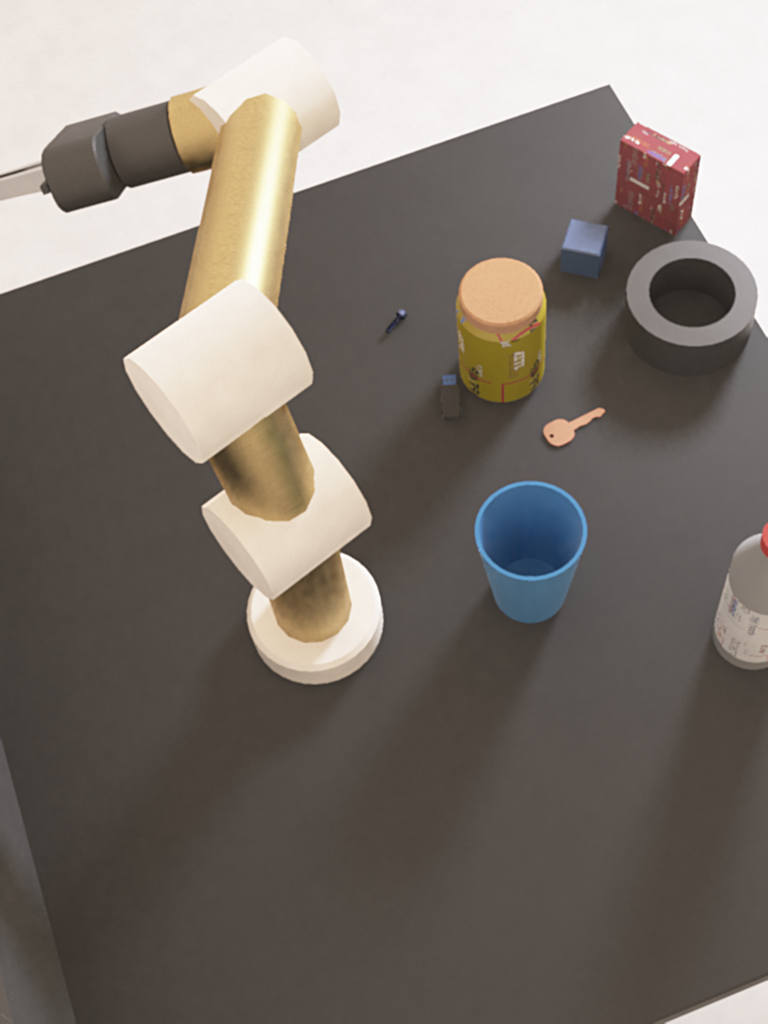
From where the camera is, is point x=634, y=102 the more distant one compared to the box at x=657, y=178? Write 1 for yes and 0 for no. 1
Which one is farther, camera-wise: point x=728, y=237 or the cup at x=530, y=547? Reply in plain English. The more distant is point x=728, y=237.
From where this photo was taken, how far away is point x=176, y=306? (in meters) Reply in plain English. I'd say 1.42 m.
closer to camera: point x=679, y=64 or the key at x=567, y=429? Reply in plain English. That would be the key at x=567, y=429.
